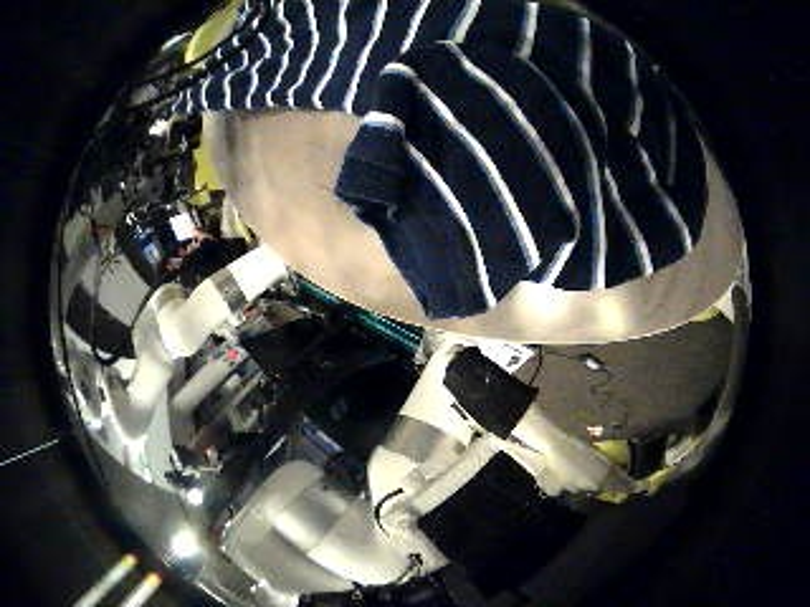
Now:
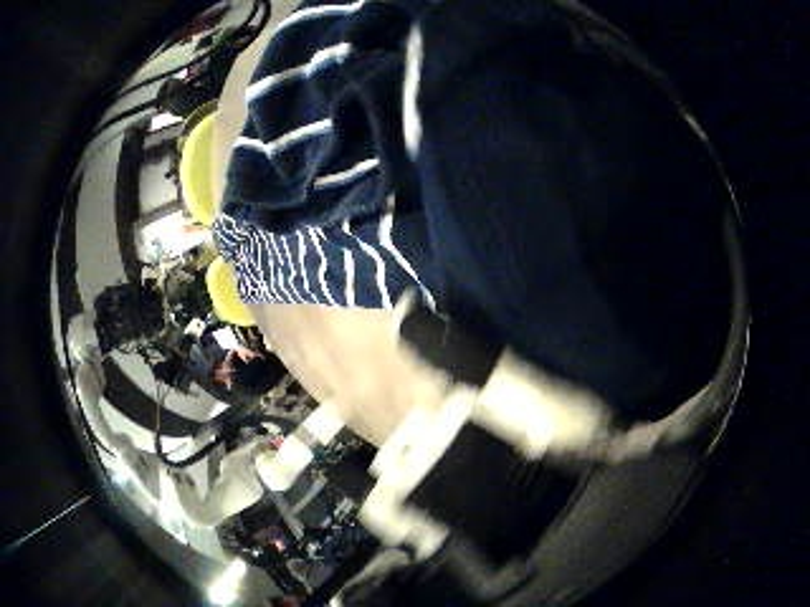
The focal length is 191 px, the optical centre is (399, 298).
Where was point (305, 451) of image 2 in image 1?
[220, 300]
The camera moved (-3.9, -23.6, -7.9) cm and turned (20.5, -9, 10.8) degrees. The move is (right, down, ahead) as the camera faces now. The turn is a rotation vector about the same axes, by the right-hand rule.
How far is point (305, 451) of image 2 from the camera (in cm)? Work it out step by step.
In image 1: (220, 300)
Lens distortion: too large to triangulate
Depth by eye ≈ 39.2 cm
